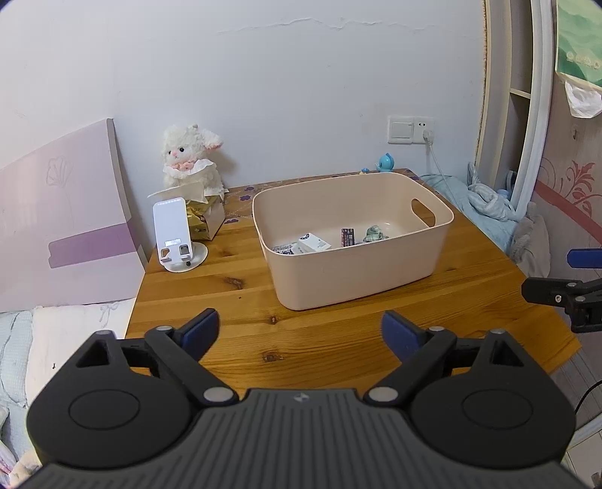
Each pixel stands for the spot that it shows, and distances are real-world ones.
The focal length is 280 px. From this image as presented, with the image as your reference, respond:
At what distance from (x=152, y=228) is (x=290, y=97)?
0.57 m

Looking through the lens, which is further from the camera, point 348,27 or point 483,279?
point 348,27

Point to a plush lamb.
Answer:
(190, 162)

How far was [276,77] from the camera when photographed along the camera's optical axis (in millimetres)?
632

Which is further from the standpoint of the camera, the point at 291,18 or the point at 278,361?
the point at 291,18

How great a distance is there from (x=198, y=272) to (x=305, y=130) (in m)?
0.48

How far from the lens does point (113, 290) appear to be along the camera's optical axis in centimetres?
74.6

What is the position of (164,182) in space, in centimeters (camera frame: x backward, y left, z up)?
(-61.4, 33.3, 15.4)

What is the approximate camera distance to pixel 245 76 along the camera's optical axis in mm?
614

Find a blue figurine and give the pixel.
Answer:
(386, 163)

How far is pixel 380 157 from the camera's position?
82.1 centimetres

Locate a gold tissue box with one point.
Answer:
(205, 222)

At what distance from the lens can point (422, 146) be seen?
0.82 metres

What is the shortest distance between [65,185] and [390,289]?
0.87 meters

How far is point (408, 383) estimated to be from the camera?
6.3cm

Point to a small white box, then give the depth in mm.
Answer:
(314, 243), 524 mm

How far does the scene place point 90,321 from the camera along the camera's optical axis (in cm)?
69.0

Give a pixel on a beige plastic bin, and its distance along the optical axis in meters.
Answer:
(358, 275), 0.363 meters

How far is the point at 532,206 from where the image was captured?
581 millimetres

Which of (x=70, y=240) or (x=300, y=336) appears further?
(x=70, y=240)

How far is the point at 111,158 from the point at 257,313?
0.57 metres

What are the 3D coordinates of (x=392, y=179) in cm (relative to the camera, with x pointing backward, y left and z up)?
(-52.3, -17.8, 12.9)

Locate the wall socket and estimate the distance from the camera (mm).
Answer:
(423, 126), 777 mm
